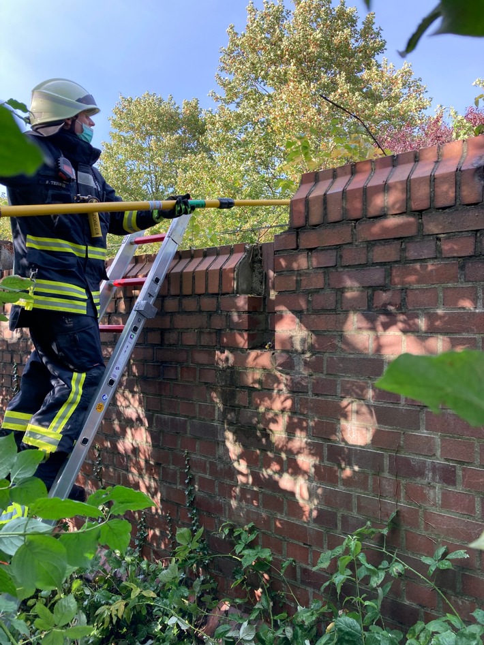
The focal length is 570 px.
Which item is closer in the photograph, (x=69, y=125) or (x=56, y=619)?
(x=56, y=619)

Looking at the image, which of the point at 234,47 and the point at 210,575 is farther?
the point at 234,47

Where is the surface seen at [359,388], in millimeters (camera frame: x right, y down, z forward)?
(443, 249, 2152)

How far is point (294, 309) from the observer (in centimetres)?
239

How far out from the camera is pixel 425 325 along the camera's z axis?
6.49 feet

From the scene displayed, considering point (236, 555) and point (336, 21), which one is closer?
point (236, 555)

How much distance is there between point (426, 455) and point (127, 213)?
2.02 meters

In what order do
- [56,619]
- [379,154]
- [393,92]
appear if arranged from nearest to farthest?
[56,619] → [379,154] → [393,92]

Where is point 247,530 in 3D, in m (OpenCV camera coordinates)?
(0.03, 0.91, 2.51)

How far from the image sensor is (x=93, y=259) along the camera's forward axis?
9.24 ft

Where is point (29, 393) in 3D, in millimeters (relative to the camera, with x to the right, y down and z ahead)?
(-1046, 349, 2811)

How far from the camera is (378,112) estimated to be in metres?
16.2

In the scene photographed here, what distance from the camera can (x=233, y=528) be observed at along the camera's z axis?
8.64 ft

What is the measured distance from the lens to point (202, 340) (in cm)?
285

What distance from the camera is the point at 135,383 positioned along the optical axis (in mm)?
3221

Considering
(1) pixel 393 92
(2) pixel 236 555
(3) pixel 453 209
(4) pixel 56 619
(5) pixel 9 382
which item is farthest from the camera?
(1) pixel 393 92

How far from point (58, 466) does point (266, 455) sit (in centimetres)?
95

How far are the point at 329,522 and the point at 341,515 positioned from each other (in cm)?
7

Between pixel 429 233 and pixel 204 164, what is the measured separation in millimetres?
16678

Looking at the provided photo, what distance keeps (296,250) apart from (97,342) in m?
1.06

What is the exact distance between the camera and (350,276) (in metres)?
2.19

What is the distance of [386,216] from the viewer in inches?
82.4

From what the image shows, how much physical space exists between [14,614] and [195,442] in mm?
1223
